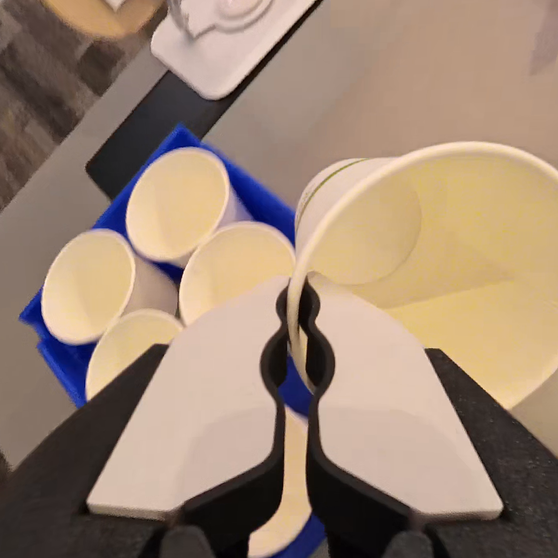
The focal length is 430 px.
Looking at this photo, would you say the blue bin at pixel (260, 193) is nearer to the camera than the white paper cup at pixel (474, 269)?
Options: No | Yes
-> No
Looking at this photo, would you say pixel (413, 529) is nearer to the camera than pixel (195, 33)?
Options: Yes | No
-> Yes
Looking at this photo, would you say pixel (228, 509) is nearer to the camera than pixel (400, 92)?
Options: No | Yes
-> Yes
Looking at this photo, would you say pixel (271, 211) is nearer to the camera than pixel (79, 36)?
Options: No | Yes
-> Yes
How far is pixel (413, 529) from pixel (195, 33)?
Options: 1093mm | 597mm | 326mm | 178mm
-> 597mm
